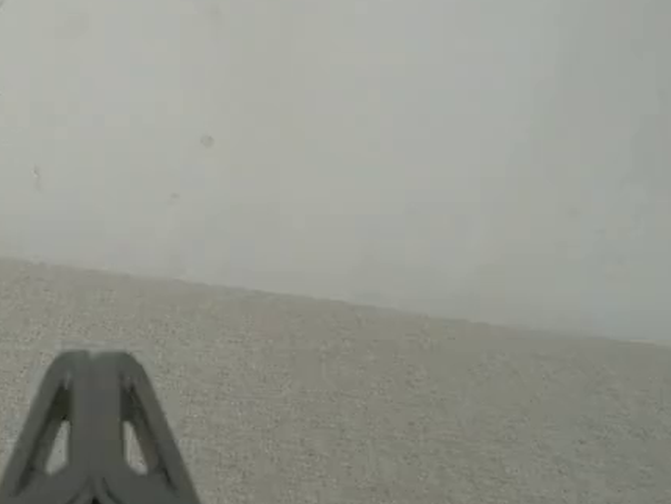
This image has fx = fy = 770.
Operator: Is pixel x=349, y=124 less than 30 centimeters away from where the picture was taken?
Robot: No
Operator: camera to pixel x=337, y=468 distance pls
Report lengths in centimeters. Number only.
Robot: 33.8
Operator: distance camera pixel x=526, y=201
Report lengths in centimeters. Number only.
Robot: 61.2
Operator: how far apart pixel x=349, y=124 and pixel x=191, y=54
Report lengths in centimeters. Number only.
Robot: 12.0
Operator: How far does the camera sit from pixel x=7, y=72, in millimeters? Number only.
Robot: 508
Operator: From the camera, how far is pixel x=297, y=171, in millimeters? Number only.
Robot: 577
